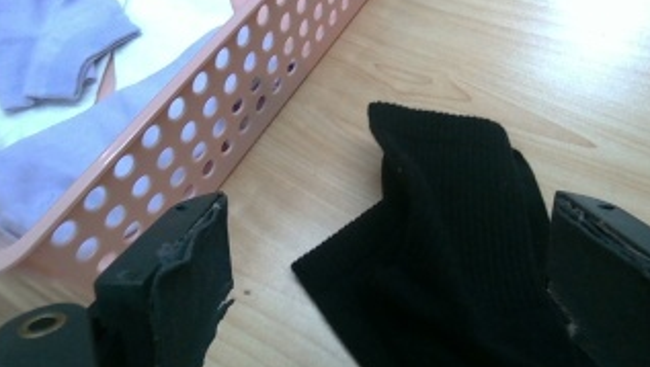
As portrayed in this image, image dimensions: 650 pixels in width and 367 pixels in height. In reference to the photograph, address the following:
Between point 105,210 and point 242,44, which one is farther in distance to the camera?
point 242,44

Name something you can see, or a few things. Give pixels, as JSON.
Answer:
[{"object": "black sock", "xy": [458, 283]}]

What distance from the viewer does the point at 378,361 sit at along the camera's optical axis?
188 mm

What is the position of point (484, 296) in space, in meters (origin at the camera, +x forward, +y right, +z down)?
(0.183, 0.067, 0.048)

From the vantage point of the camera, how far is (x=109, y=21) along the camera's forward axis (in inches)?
11.45

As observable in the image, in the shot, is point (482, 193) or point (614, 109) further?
point (614, 109)

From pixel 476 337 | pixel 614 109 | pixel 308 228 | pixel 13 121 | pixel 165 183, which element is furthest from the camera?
pixel 13 121

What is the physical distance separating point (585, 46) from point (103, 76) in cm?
30.0

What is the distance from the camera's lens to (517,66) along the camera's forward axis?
266mm

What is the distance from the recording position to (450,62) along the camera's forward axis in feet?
0.892

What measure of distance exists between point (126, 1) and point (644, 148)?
0.333 m

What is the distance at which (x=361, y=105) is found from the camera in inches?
10.26

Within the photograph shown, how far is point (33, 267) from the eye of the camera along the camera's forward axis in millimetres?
150

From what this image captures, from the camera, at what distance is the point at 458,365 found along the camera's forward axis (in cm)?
17.2

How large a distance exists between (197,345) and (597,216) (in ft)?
0.251

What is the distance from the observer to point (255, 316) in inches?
8.10

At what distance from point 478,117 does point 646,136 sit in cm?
9.9

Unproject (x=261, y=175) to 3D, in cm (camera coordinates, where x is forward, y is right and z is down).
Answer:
(24.2, -3.4, -0.4)
